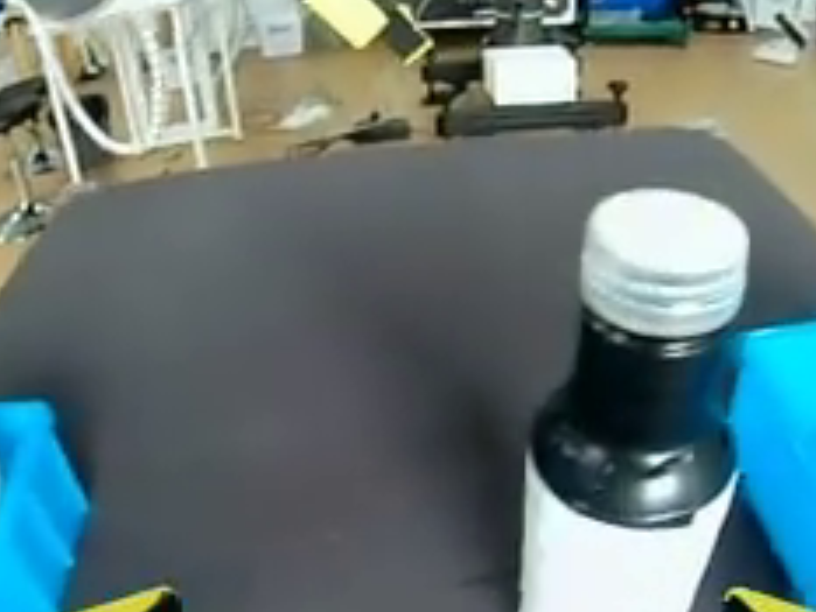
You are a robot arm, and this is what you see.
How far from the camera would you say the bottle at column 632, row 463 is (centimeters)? 19.1
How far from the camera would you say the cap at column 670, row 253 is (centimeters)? 16.5
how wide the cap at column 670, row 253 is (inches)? 1.5
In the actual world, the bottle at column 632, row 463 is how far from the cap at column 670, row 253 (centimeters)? 5.8
